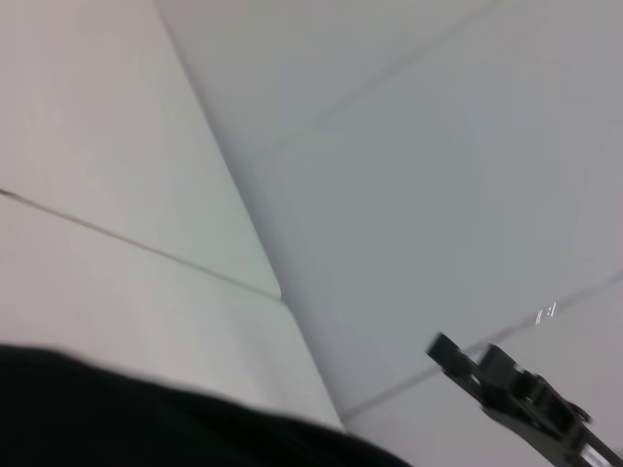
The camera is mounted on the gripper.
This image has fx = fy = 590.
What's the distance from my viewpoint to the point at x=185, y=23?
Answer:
915 mm
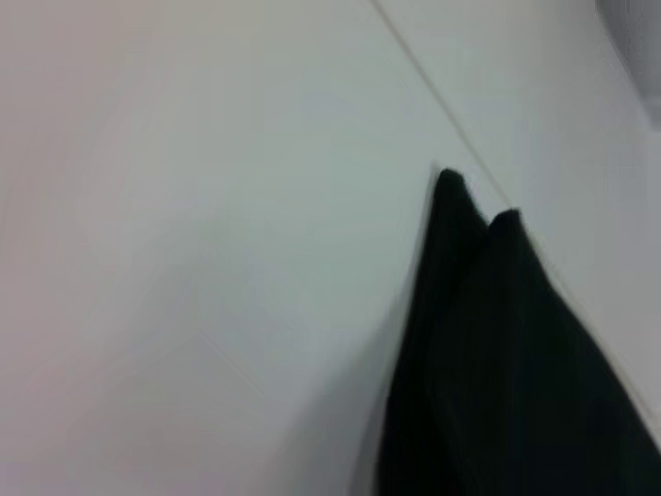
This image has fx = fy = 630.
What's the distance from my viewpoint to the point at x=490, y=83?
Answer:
408 mm
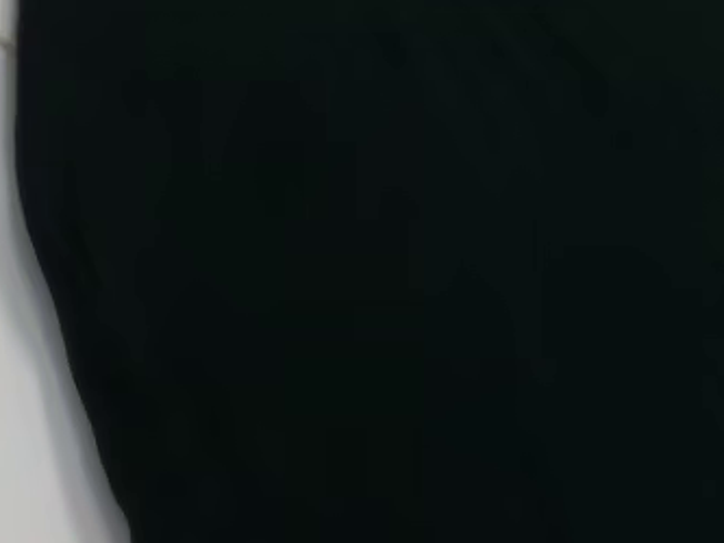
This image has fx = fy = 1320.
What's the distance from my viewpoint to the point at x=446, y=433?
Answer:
303 mm
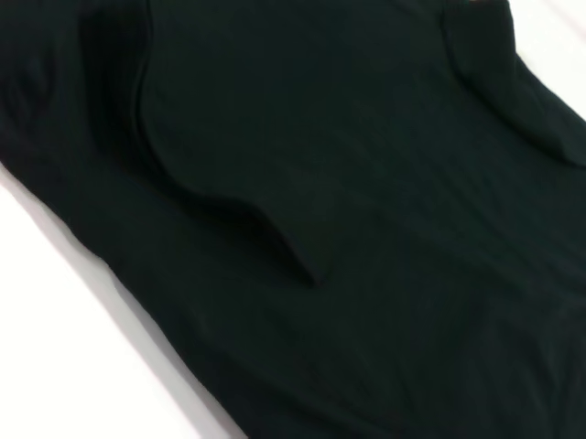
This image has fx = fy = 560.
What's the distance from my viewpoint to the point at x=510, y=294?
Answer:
310 mm
